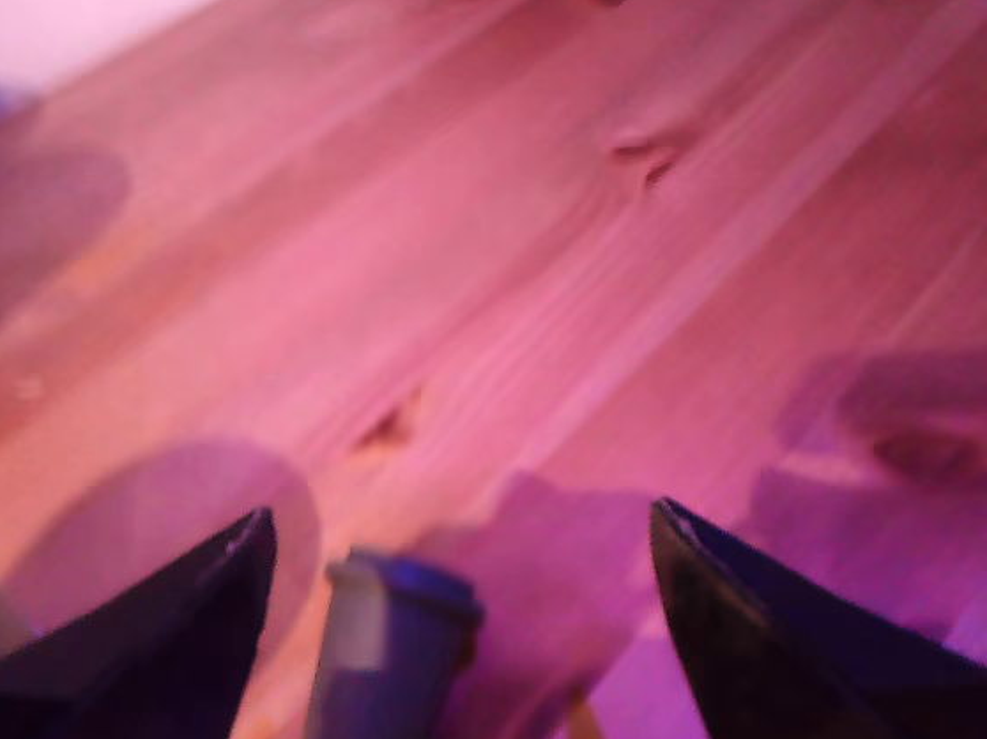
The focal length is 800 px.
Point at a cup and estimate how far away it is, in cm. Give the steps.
Pixel: (404, 619)
Edge pixels: (321, 653), (457, 673)
Apparent size = √((457 − 321)² + (673 − 653)²) = 137 px
True size ≈ 2.8 cm
Depth = focal length × true size / apparent size = 800 × 2.8 / 137 = 16.4 cm
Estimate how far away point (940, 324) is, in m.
0.217
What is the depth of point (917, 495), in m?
0.186
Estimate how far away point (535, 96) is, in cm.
33.5
